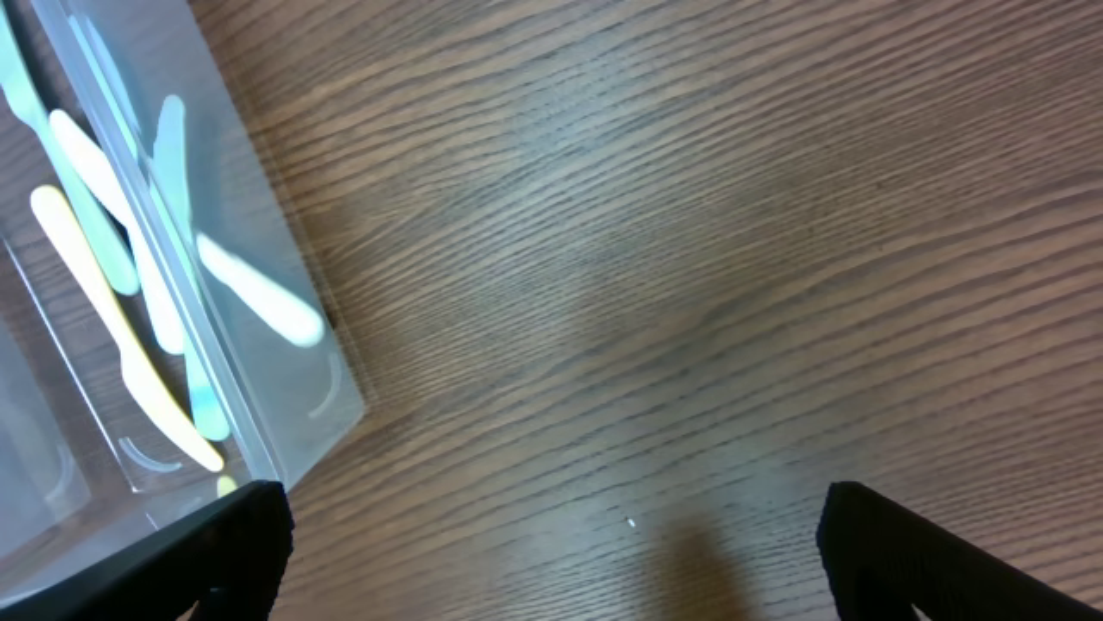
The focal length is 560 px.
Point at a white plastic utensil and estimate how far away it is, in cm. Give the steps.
Pixel: (52, 209)
Opposite edges: (35, 192), (200, 465)
Apparent size = √((200 − 35)² + (465 − 192)²) = 319 px
Physical size ≈ 16.9 cm
Depth = focal length × physical size ÷ apparent size = 560 × 16.9 ÷ 319 = 29.7 cm
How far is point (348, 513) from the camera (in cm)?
30.7
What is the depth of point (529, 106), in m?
0.257
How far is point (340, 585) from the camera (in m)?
0.316
